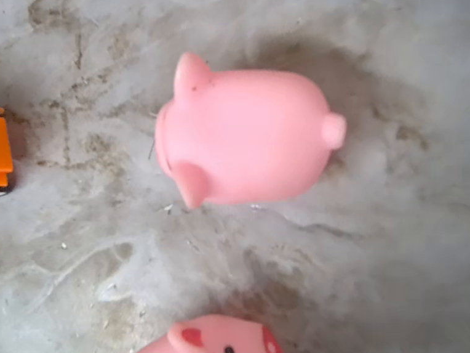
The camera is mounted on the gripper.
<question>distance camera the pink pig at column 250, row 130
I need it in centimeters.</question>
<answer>9.2 centimeters</answer>
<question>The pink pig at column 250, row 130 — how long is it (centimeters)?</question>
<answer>4.2 centimeters</answer>
